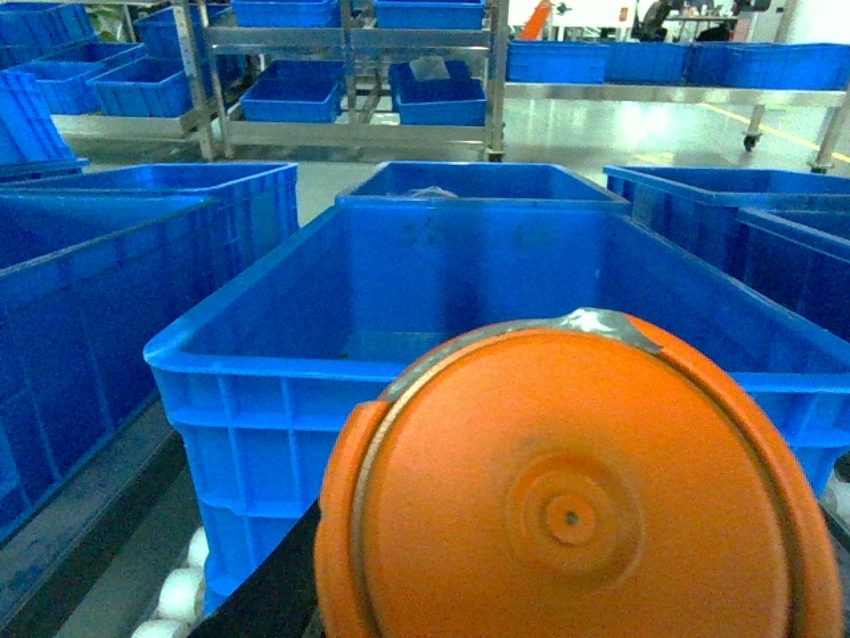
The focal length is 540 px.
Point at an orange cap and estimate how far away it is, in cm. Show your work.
Location: (565, 477)
Opposite edges: (327, 473), (802, 473)
Span in pixels = 802 − 327 = 475 px
Physical span ≈ 6.3 cm
Depth = focal length × physical span / span in pixels = 540 × 6.3 / 475 = 7.2 cm
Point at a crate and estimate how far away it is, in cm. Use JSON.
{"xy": [688, 205], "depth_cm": 69.5}
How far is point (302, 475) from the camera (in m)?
0.240
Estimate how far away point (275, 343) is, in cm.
37.2
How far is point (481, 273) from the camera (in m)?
0.628
